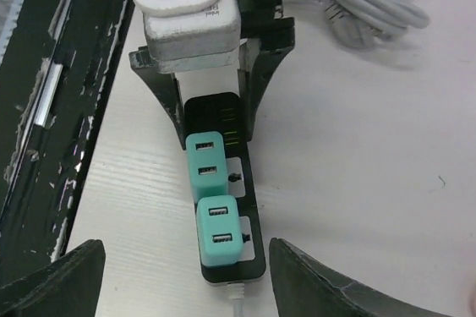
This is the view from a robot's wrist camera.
**how much to nudge the hand left or right for the plug located at [221, 240]
Give it in inches. Roughly is fine. Answer in JSON. Count right as positive.**
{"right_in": 1}

**How far past the fingertips, in the pointing direction, is the plug located at [221, 240]? Give it in inches. Roughly is fine. Answer in JSON.**
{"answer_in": 2}

